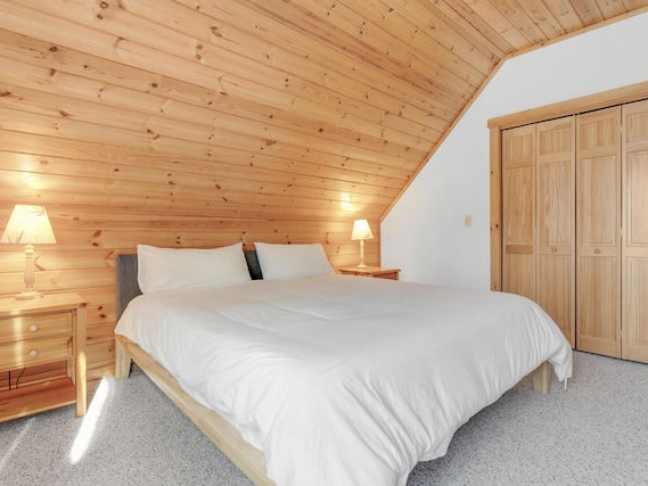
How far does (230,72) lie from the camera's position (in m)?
2.17

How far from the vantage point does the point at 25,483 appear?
1.46m

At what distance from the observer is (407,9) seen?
2339mm

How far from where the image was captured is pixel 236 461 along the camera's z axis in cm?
130

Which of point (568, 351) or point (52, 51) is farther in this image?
point (568, 351)

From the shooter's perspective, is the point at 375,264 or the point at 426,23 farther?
the point at 375,264

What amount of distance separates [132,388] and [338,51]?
2.45 meters

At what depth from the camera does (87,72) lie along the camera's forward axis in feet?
6.01

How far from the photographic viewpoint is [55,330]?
6.32ft

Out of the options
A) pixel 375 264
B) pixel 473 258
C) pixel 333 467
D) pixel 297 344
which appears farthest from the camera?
pixel 375 264

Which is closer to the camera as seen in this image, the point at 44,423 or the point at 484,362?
the point at 484,362

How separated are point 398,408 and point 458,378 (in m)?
0.36

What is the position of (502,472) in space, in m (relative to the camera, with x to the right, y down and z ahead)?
(0.70, 0.90, 1.49)

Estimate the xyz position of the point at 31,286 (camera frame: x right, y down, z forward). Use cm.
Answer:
(-160, 24, 209)

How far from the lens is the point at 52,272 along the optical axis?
236cm

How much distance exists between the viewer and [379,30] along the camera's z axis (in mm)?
2394

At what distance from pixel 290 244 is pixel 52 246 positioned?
6.16ft

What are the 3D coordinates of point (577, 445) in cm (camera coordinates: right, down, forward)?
(111, 89, 167)

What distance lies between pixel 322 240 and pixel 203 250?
1.45m

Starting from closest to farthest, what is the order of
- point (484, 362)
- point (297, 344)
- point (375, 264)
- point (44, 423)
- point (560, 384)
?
point (297, 344)
point (484, 362)
point (44, 423)
point (560, 384)
point (375, 264)

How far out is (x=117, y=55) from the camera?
1827 mm

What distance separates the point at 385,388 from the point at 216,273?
72.4 inches

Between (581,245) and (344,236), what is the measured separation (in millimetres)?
2143
